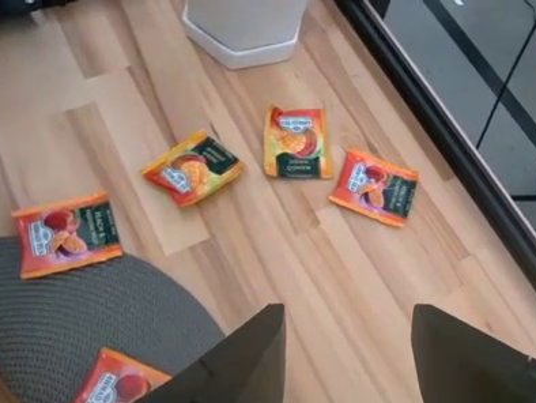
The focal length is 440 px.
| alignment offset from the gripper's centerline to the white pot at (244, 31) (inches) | 3.0 left and 4.0 up |
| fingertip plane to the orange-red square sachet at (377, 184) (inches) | 12.9 |
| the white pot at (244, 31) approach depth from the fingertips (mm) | 372 |
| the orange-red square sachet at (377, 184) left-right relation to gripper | right |
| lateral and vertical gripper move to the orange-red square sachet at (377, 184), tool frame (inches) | 2.1 right and 1.5 down |
